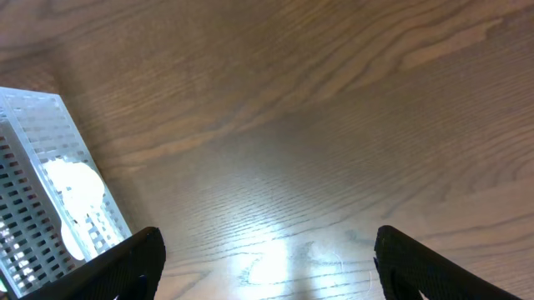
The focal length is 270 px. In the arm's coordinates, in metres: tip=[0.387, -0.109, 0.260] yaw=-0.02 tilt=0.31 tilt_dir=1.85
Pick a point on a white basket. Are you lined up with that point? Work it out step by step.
White basket: pixel (45, 157)
Going straight down, the gripper lands at: (284, 148)
Gap right in the image: about -0.281 m
Gap up in the image: about -0.006 m
Image right, in the arm's axes = (cos(yaw), sin(yaw)) = (cos(-0.02), sin(-0.02)) = (1.000, -0.020)
Image up, in the arm's axes = (-sin(yaw), cos(yaw)) = (0.020, 1.000)
Move = gap right * image right + gap up * image up = -0.281 * (1.000, -0.020) + (-0.006) * (0.020, 1.000) = (-0.281, 0.000) m
New position = tip + move = (0.387, -0.109) + (-0.281, 0.000) = (0.106, -0.109) m
Distance to move = sqrt((-0.281)^2 + 0.000^2) = 0.281 m
Lined up (within 0.02 m)? 0.281 >= 0.02, so no
